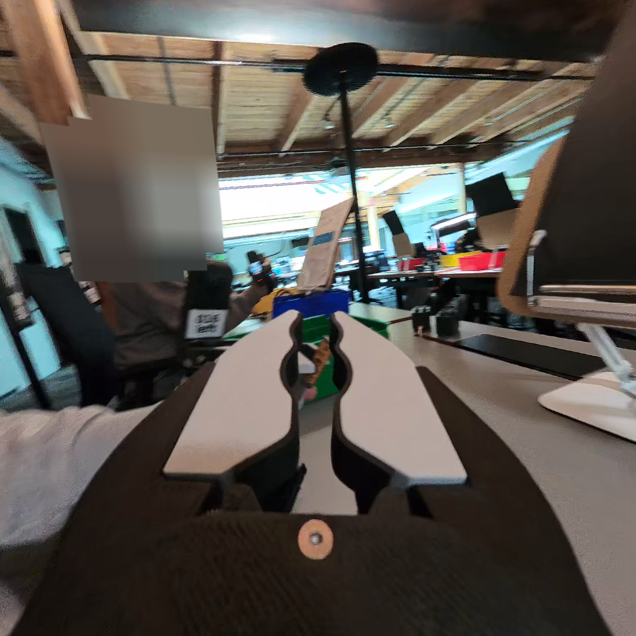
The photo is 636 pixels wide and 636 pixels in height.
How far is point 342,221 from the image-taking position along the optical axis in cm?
137.7

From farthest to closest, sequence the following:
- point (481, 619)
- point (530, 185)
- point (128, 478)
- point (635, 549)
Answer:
point (530, 185) → point (635, 549) → point (128, 478) → point (481, 619)

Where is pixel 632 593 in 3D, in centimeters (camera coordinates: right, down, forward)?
(19.1, 16.8, 17.4)

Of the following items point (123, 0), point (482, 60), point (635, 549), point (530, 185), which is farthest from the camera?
point (482, 60)

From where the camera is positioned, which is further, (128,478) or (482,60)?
(482,60)

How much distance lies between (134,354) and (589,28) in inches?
183.34

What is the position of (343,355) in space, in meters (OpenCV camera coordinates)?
(0.009, 0.013, 0.101)

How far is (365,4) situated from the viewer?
2271 millimetres

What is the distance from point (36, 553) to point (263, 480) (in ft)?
1.385

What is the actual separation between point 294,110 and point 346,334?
5.868m

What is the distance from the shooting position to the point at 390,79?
14.878 feet

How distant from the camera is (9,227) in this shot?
4194mm

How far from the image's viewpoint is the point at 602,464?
0.275 meters

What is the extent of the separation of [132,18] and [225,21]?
53.4cm

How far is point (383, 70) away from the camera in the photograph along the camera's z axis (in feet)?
12.282

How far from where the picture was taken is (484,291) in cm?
211.5

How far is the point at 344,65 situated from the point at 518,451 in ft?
6.243

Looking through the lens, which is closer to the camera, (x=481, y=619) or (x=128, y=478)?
(x=481, y=619)

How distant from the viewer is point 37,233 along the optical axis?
15.690 feet

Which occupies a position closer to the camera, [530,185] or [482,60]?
[530,185]

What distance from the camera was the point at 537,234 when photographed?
0.372 metres

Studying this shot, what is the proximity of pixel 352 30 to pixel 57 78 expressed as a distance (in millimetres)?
1915

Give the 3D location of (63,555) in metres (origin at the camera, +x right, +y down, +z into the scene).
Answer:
(-0.043, 0.041, 0.049)
